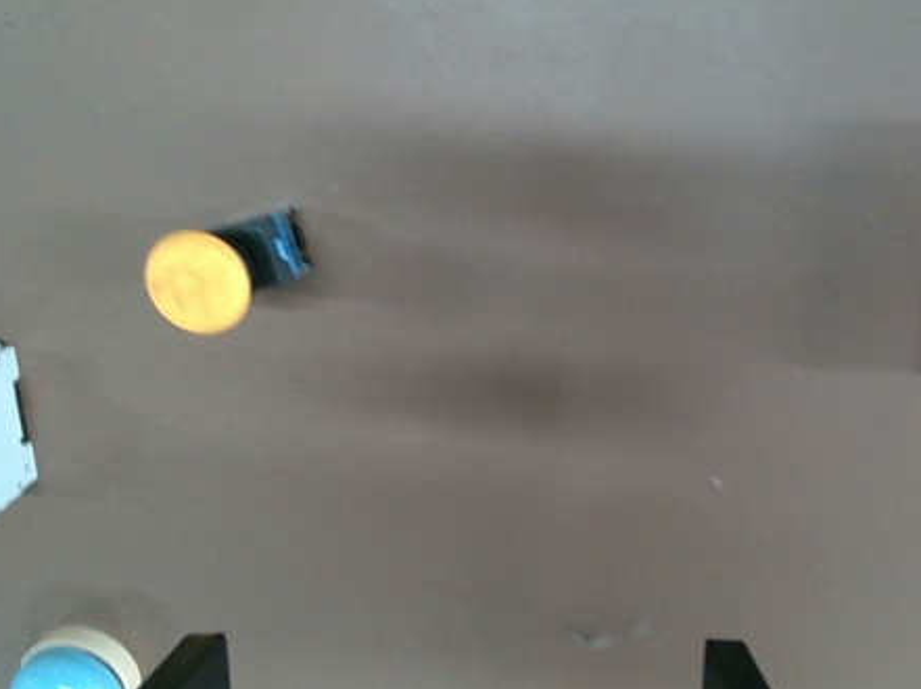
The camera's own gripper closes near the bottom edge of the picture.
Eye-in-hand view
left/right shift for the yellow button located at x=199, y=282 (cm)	11.0 to the left
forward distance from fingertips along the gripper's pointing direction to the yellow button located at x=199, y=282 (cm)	14.6
